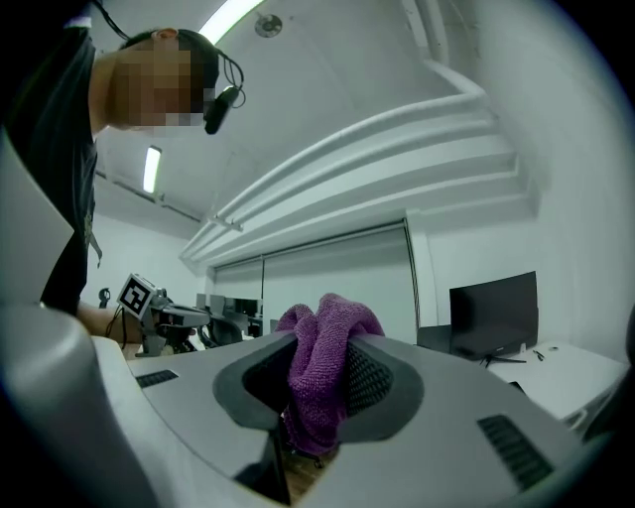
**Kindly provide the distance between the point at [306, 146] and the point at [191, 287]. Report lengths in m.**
Approx. 3.668 meters

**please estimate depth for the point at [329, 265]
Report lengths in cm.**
Approx. 141.5 centimeters

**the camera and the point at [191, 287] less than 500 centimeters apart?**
Yes

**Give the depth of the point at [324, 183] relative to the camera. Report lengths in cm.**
Approx. 126.3 centimeters

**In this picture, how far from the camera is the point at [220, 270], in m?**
Approx. 2.639 meters

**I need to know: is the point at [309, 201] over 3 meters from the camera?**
No

